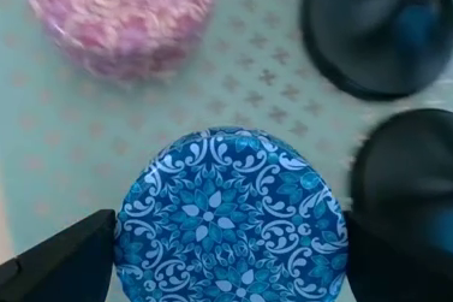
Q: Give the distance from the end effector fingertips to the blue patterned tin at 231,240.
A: 1.3cm.
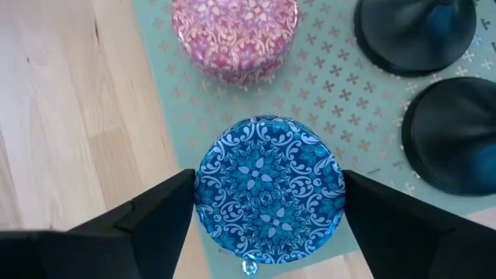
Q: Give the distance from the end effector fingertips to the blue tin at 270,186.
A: 1.2cm.
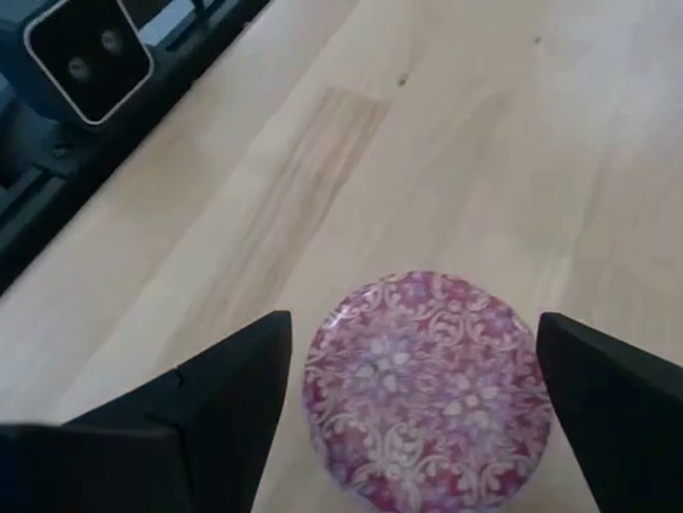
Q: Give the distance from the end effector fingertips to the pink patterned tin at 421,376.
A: 1.0cm.
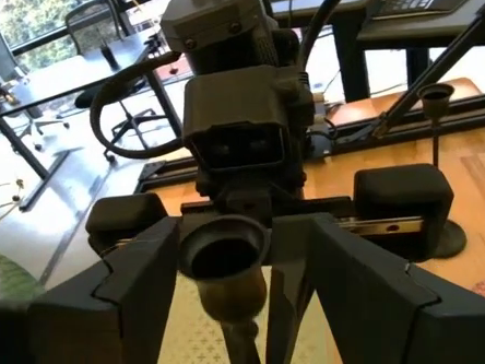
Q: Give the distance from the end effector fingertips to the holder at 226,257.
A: 1.7cm.
